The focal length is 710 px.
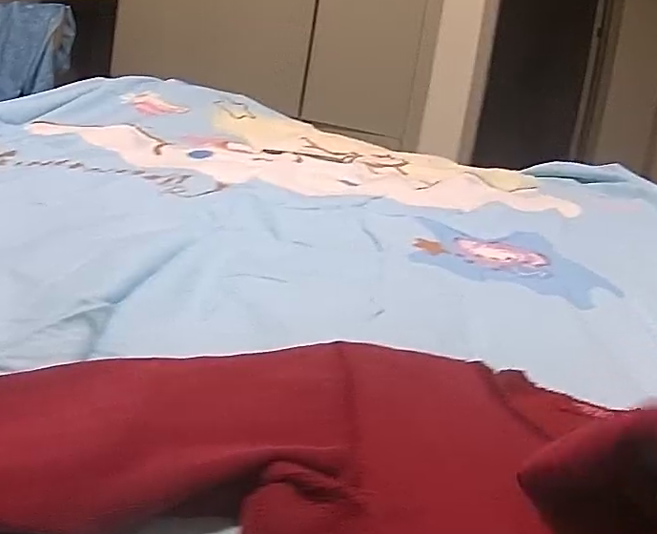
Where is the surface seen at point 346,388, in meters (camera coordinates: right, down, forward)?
(0.010, 0.067, 0.395)

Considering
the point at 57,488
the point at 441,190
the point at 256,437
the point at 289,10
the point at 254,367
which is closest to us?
the point at 57,488

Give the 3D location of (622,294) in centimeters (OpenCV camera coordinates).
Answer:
(34.0, 1.9, 77.7)

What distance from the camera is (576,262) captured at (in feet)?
2.875

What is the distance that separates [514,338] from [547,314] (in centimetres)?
9.4

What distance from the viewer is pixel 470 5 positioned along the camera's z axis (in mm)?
2870

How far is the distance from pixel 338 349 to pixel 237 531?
192 mm

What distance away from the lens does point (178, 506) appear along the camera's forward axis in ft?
0.886

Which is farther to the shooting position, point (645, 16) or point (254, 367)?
point (645, 16)

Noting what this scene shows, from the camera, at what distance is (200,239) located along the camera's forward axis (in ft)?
2.246

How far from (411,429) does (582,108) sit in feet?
14.719

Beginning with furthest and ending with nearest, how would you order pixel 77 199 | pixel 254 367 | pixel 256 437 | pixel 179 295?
pixel 77 199 → pixel 179 295 → pixel 254 367 → pixel 256 437

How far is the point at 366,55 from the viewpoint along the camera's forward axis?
2995mm

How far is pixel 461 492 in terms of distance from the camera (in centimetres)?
32.8

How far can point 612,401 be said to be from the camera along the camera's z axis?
50.9 cm

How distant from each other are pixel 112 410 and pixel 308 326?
0.234m

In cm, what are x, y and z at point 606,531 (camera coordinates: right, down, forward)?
(14.0, 12.1, 31.3)

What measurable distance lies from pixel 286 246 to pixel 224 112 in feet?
3.293

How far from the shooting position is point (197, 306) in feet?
1.715

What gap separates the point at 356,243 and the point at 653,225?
0.663 meters

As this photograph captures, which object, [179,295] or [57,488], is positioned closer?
[57,488]

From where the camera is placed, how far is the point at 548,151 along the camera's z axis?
14.740 ft

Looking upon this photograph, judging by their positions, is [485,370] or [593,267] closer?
[485,370]
